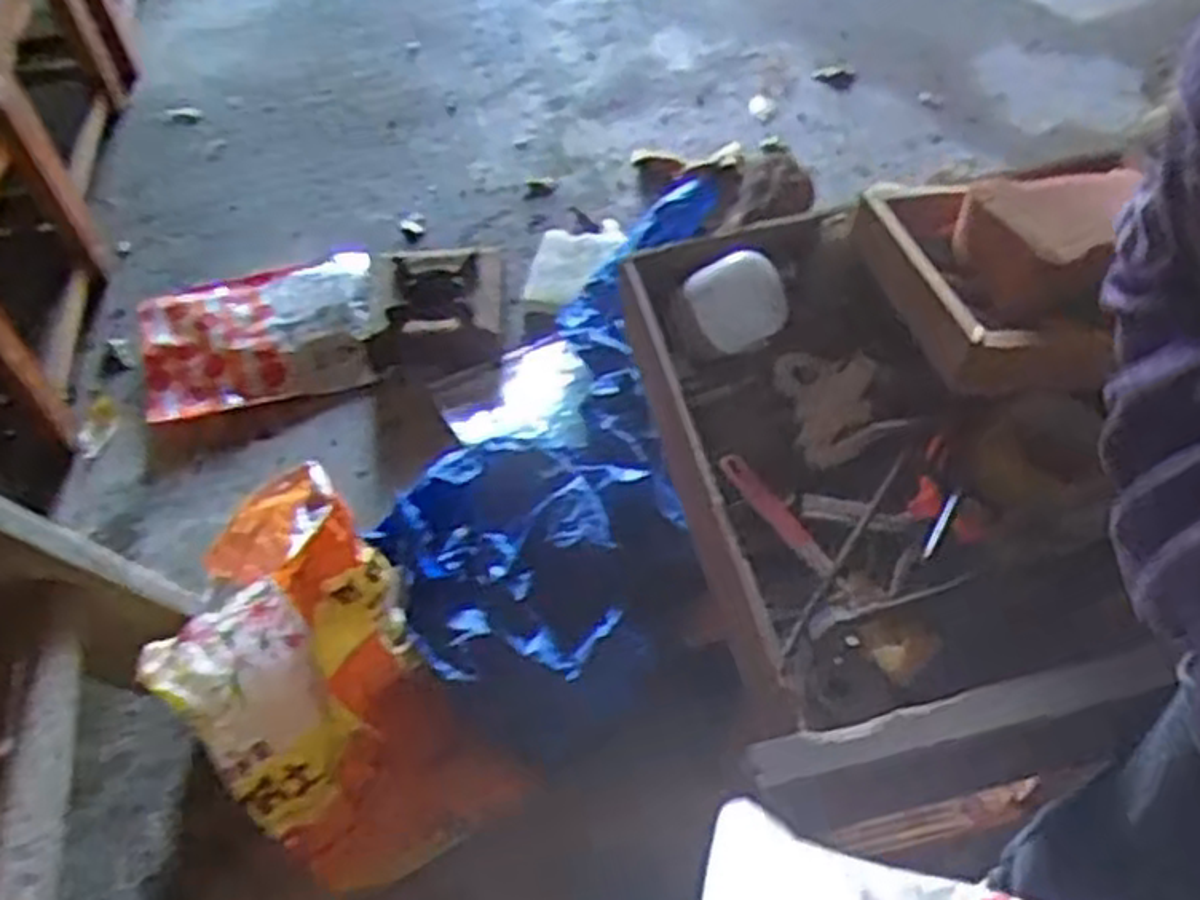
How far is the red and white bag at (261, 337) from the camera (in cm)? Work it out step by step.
Opposite edges: (141, 363), (386, 316)
Actual size ≈ 36.8 cm
Apparent size = √((386 − 141)² + (363 − 316)²) = 249 px
Focal length ≈ 1080 px
Distance from the camera = focal length × actual size ÷ apparent size = 1080 × 36.8 ÷ 249 = 159.6 cm
